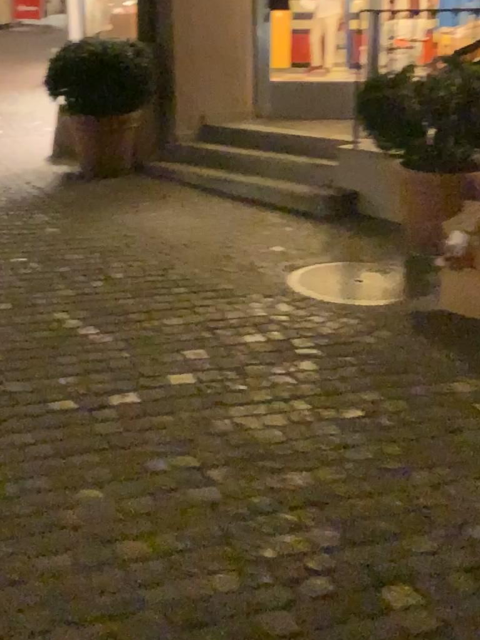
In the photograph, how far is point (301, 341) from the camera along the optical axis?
4090 millimetres

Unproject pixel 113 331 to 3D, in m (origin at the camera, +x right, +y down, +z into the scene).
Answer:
(-0.52, 0.05, 4.13)

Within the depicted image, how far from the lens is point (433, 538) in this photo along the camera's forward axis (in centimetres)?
268

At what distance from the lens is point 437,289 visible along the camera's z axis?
4544 mm

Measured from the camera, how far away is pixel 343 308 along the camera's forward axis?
4.52 metres

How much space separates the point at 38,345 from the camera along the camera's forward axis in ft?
12.9

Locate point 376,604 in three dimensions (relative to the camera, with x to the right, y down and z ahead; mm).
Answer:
(321, 667, 2393)

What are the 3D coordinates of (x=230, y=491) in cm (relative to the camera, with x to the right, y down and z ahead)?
(-3, 49, 290)

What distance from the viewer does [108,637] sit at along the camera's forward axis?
2.24 meters

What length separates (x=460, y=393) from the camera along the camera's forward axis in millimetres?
3640

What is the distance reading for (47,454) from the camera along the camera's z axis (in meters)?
3.08

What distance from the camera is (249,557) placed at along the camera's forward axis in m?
2.57
